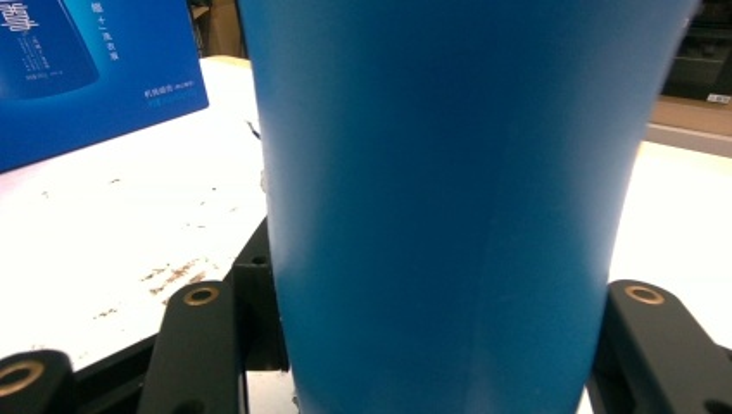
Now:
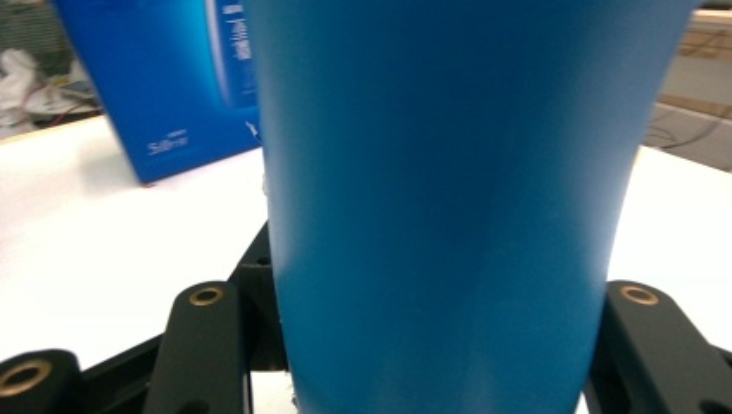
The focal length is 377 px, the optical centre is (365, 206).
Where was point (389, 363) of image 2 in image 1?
moved
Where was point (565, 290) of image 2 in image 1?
on the gripper
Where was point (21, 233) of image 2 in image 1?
out of view
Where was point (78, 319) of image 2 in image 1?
out of view
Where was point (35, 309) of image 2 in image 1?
out of view
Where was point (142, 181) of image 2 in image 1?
out of view
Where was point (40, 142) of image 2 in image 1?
out of view
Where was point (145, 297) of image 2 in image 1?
out of view
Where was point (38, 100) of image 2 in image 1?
out of view
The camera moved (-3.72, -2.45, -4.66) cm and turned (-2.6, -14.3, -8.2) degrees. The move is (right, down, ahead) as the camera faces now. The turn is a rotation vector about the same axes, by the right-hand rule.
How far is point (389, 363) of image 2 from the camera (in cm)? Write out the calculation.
Same point in image 1: it moved, so can't triangulate
Depth by eye ≈ 5.5 cm
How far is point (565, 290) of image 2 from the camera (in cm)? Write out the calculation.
Same point in image 1: it moves with the camera, so can't triangulate
Depth by eye ≈ 5.2 cm
